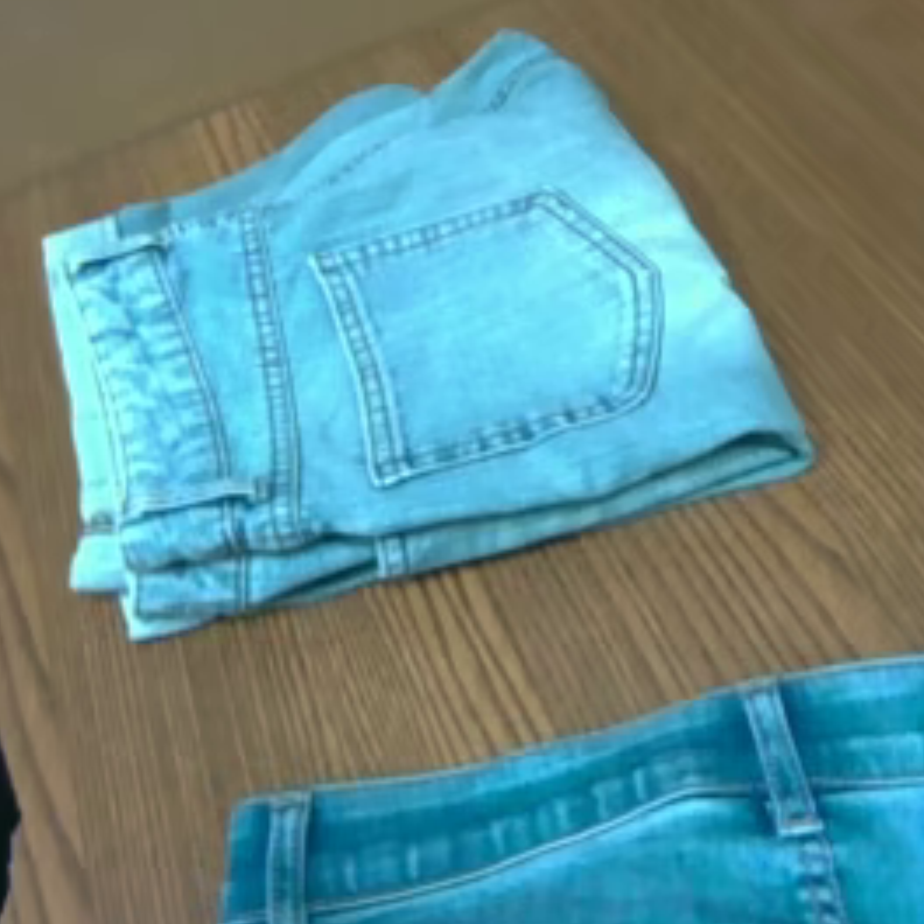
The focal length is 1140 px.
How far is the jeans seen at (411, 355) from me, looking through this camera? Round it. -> The jeans seen at (411, 355) sits about 47 centimeters away.
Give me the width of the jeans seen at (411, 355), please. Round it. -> Probably around 27 centimeters.
